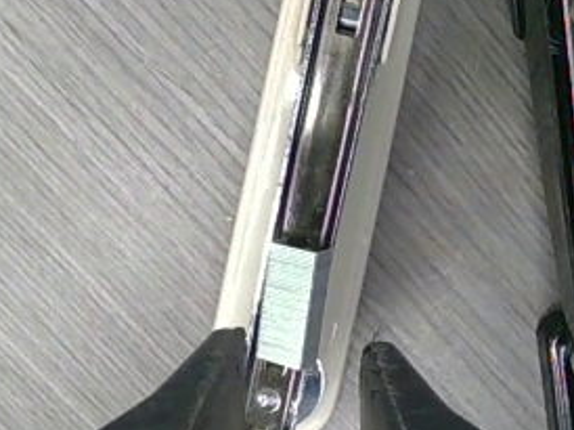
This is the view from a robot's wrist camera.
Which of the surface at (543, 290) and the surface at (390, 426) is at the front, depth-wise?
the surface at (390, 426)

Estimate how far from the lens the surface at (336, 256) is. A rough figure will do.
19 centimeters

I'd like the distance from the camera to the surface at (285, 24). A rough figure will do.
19 centimeters

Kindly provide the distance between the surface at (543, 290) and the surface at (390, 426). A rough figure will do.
13 centimeters

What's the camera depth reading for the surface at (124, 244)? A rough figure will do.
22 centimeters

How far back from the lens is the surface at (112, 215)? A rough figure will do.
22 centimeters

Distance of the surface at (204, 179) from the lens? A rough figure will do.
22 centimeters

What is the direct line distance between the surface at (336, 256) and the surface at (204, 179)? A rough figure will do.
5 centimeters

